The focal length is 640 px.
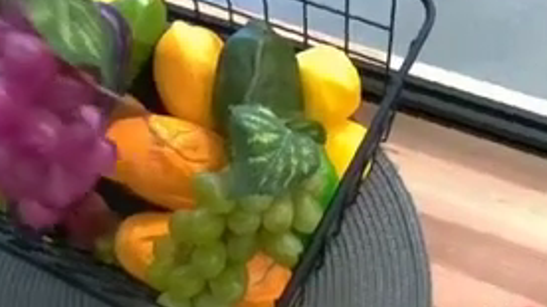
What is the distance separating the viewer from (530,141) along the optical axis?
426 millimetres

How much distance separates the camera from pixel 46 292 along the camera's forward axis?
17.40 inches

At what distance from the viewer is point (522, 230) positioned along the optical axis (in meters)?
0.410

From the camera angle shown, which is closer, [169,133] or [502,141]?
[169,133]

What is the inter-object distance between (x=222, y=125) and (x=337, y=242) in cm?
11.2

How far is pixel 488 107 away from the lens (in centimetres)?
43.8

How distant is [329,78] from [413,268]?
0.132 meters

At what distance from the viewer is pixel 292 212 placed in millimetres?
319

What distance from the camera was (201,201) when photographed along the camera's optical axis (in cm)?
31.3

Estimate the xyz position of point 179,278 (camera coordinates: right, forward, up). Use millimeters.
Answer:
(-48, 329, -65)

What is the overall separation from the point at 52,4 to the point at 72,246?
0.574 feet

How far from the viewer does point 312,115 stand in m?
0.394

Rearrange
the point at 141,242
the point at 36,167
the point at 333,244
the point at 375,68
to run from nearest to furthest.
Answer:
the point at 36,167 < the point at 141,242 < the point at 333,244 < the point at 375,68

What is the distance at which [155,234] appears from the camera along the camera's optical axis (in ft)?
1.241

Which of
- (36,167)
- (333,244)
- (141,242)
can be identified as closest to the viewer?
(36,167)

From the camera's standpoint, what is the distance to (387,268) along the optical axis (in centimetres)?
41.1

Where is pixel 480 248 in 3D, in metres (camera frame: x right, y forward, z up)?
(0.135, 0.408, -0.062)

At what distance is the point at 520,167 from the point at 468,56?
1.113 metres

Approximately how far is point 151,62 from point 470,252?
0.776ft

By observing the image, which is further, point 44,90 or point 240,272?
point 240,272

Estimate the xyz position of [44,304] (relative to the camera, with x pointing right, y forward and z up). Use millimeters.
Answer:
(-156, 437, -103)

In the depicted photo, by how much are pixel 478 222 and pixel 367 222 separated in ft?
0.240

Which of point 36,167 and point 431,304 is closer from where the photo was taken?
point 36,167
